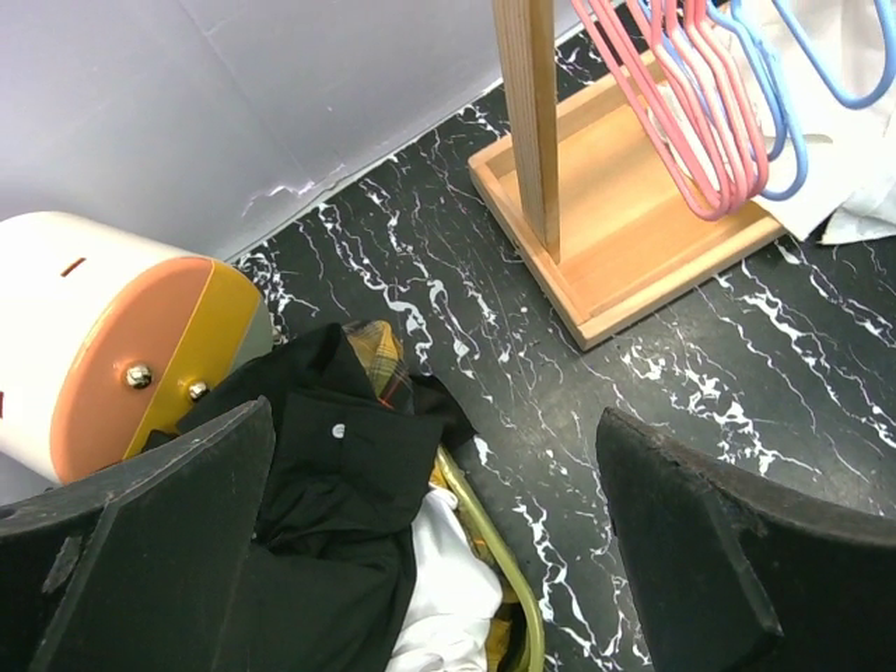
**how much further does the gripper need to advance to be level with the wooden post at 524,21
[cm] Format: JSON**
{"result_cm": 24.5}

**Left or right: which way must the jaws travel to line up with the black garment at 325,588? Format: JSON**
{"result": "left"}

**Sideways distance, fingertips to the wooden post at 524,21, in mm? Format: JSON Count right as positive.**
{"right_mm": 47}

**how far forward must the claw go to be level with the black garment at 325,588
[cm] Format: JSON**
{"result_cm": 2.1}

